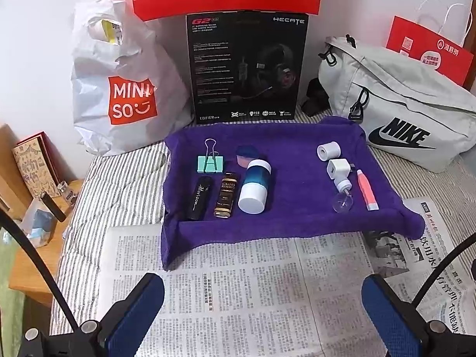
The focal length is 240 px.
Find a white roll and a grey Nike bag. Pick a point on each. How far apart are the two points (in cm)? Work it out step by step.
White roll: pixel (328, 150), depth ≈ 38.9 cm
Grey Nike bag: pixel (402, 108), depth ≈ 36.5 cm
Gap across the image ≈ 17.5 cm
Depth gap = 38.9 − 36.5 = 2.4 cm
Straight-line distance = √(gap across the image² + depth gap²) = √(17.5² + 2.4²) = 17.7 cm
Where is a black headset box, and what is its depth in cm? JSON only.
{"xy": [245, 66], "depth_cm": 37.9}
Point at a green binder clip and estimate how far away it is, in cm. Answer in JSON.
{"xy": [211, 163], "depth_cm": 37.1}
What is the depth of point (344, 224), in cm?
30.5
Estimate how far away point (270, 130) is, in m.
0.414
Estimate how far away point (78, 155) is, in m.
0.548
